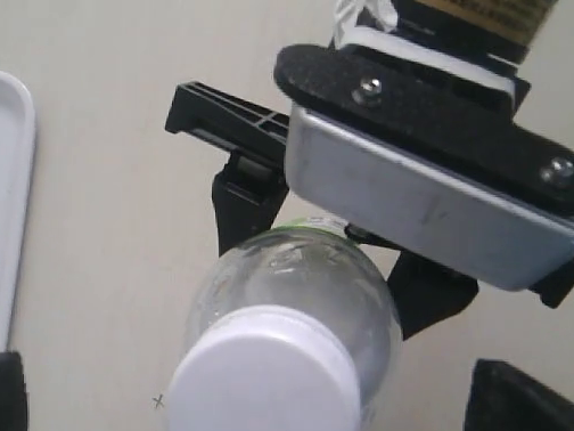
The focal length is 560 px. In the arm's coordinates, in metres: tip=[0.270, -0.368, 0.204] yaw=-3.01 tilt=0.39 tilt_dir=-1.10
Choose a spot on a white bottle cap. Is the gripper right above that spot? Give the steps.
White bottle cap: pixel (263, 414)
Going straight down, the gripper lands at: (254, 398)
Gap right in the image ≈ 0.003 m
Gap up in the image ≈ 0.001 m
Image right, in the arm's axes = (cos(yaw), sin(yaw)) = (cos(-3.01), sin(-3.01)) = (-0.991, -0.131)
Image up, in the arm's axes = (-sin(yaw), cos(yaw)) = (0.131, -0.991)
Move = gap right × image right + gap up × image up = 0.003 × (-0.991, -0.131) + 0.001 × (0.131, -0.991) = (-0.003, -0.001) m
Target = tip + move = (0.270, -0.368) + (-0.003, -0.001) = (0.267, -0.369) m
Distance to move = √((-0.003)² + (-0.001)²) = 0.003 m
Lined up (within 0.02 m)? 0.003 < 0.02, so yes
